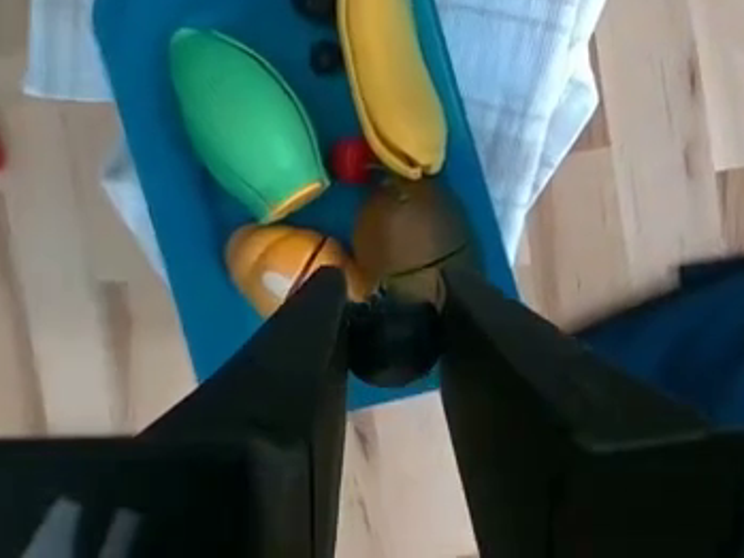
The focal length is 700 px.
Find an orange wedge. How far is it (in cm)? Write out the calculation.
Pixel: (273, 254)
Opposite edges: (231, 276), (348, 255)
Apparent size = √((348 - 231)² + (276 - 255)²) = 119 px
True size ≈ 5.2 cm
Depth = focal length × true size / apparent size = 700 × 5.2 / 119 = 30.6 cm
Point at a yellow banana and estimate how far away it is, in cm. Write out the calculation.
Pixel: (393, 60)
Opposite edges: (347, 70), (421, 50)
Apparent size = √((421 - 347)² + (70 - 50)²) = 77 px
True size ≈ 3.3 cm
Depth = focal length × true size / apparent size = 700 × 3.3 / 77 = 30.0 cm
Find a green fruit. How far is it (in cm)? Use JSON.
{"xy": [246, 122], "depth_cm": 28.3}
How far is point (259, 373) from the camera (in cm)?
7.0
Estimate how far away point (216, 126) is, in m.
0.28
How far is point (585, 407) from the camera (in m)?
0.06
